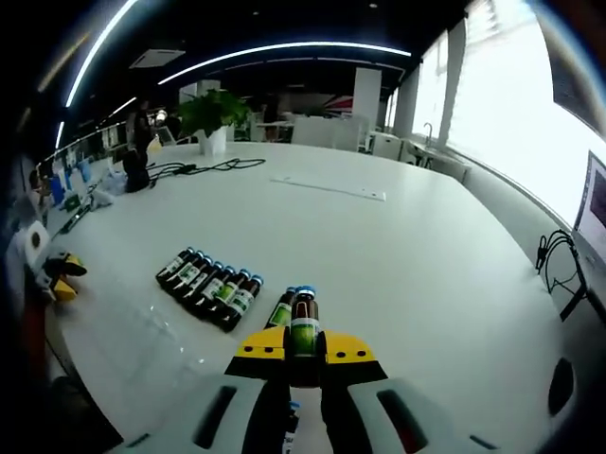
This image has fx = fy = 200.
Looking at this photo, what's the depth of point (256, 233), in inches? Roughly 12.2 inches.
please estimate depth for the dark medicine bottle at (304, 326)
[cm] 10.5 centimeters from the camera.
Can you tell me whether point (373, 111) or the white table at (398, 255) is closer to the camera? The white table at (398, 255) is nearer.
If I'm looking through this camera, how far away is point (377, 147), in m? Approximately 2.753 meters.
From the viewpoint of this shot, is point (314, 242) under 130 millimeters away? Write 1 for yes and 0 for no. 0
